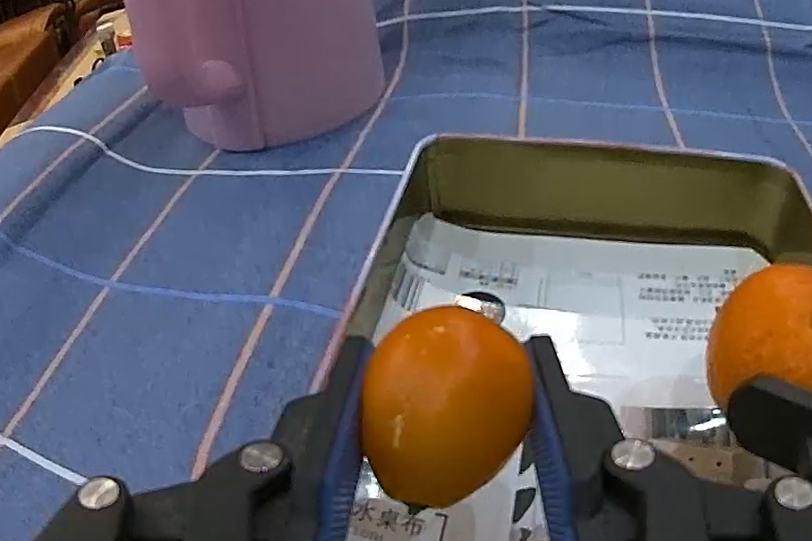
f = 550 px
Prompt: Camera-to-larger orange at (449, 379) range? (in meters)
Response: 0.093

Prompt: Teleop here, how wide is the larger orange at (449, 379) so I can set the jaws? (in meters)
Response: 0.032

